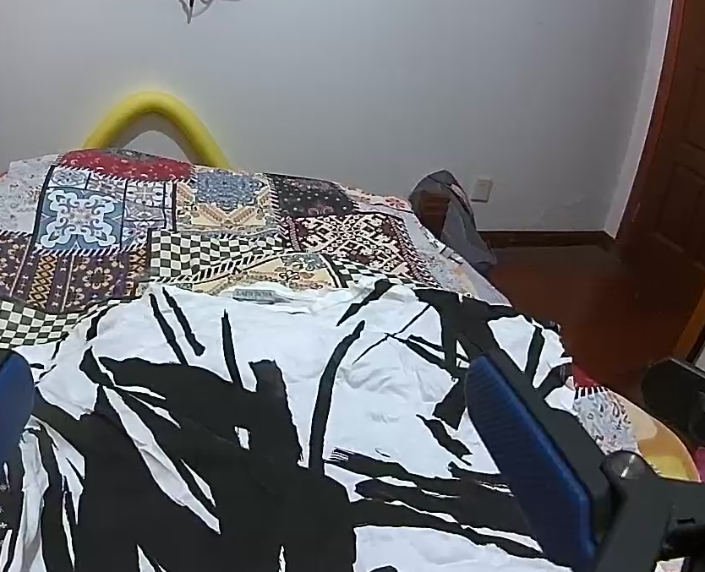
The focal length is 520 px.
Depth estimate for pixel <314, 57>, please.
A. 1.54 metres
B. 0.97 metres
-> A.
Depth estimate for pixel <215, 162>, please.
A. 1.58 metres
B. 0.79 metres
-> A.
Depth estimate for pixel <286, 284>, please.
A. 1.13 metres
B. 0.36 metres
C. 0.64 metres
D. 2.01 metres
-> C.
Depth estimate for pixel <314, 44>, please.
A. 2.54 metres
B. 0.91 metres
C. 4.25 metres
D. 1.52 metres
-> D.
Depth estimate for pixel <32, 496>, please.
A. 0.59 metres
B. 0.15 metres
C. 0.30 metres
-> C.
